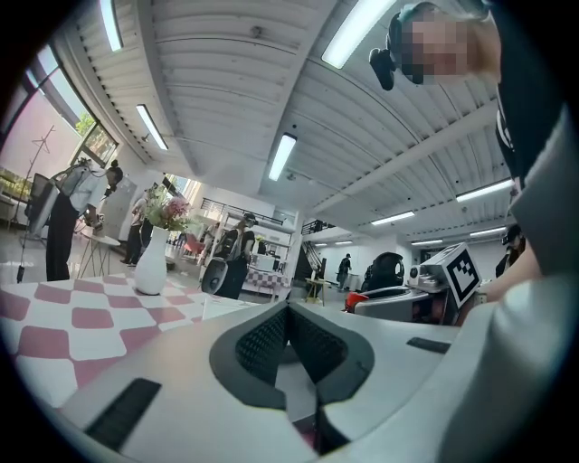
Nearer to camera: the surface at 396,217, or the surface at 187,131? The surface at 187,131
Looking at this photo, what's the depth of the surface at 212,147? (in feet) 8.1 feet
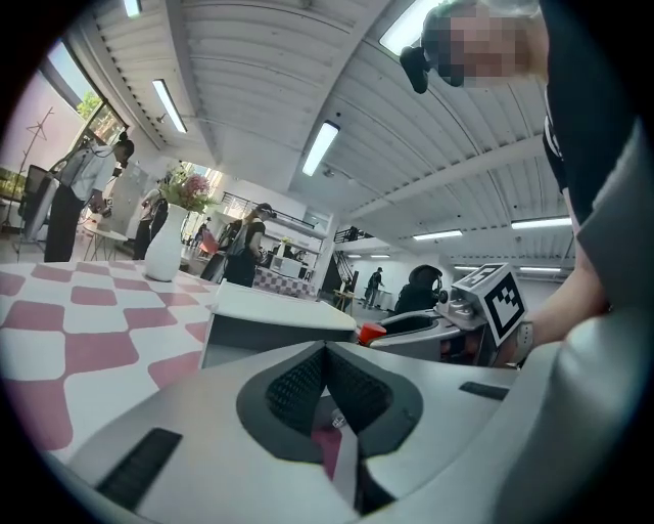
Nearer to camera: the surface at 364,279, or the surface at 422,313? The surface at 422,313
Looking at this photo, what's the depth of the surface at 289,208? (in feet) 17.2 feet
